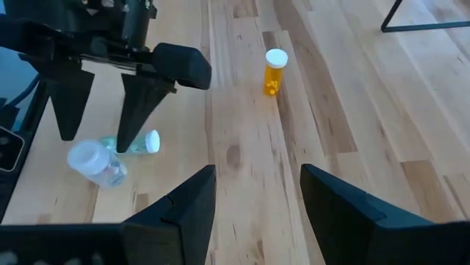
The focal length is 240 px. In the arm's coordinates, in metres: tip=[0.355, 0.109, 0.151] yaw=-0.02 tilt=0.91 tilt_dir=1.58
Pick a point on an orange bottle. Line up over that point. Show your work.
Orange bottle: at (276, 55)
Where the gripper would land: (254, 231)
Error right in the image ≈ 0.028 m
Error up in the image ≈ 0.187 m
Image right, in the arm's axes = (cos(yaw), sin(yaw)) = (cos(-0.02), sin(-0.02)) = (1.000, -0.020)
Image up, in the arm's axes = (-sin(yaw), cos(yaw)) = (0.020, 1.000)
Move = error right * image right + error up * image up = 0.028 * (1.000, -0.020) + 0.187 * (0.020, 1.000) = (0.032, 0.186) m
Goal = tip + move = (0.355, 0.109) + (0.032, 0.186) = (0.387, 0.295) m
Length of the move = sqrt(0.032^2 + 0.186^2) = 0.189 m
Lined up already (within 0.02 m)? 0.189 >= 0.02, so no
